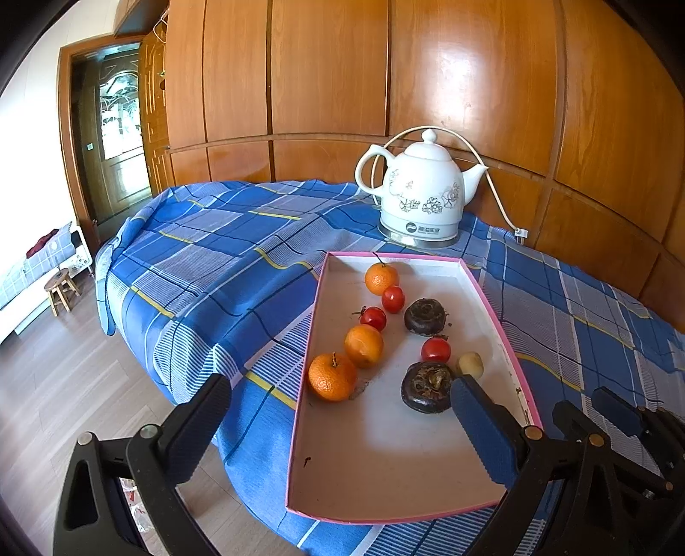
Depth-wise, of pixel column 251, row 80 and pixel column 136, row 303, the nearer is pixel column 136, row 303.
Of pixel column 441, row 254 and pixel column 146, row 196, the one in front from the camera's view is pixel column 441, row 254.
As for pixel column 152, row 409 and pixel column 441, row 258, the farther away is pixel column 152, row 409.
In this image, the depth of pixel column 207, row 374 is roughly twenty-two centimetres.
